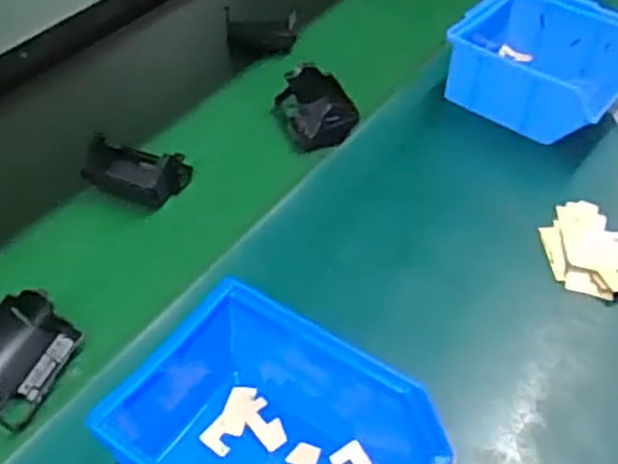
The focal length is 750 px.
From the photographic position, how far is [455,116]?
2.067 feet

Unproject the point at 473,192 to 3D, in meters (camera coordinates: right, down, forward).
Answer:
(0.123, -0.030, 0.564)

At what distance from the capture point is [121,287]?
1.660ft

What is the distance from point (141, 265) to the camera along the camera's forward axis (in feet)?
1.702

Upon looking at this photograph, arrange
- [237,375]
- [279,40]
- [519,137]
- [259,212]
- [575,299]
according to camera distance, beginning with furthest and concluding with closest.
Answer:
[279,40] > [519,137] > [259,212] > [575,299] > [237,375]

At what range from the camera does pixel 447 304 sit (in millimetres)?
503

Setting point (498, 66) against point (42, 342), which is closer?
point (42, 342)

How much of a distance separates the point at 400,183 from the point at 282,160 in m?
0.095

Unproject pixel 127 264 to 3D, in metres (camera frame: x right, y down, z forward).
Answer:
(-0.127, 0.023, 0.520)

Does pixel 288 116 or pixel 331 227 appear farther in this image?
pixel 288 116

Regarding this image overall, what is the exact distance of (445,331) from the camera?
19.38 inches

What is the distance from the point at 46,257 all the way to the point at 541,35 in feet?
1.477

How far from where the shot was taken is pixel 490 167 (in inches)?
23.01

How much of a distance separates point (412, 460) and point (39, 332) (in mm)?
237

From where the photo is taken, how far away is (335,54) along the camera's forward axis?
0.804 metres

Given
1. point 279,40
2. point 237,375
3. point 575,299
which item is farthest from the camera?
point 279,40

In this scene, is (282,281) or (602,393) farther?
(282,281)

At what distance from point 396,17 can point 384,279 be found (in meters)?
0.384

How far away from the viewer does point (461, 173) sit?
57.8 centimetres

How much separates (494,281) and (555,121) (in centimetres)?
14.4

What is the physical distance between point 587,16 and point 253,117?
0.941 ft

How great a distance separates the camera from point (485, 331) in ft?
1.601

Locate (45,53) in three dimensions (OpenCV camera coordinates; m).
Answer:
(-0.252, -0.170, 0.692)
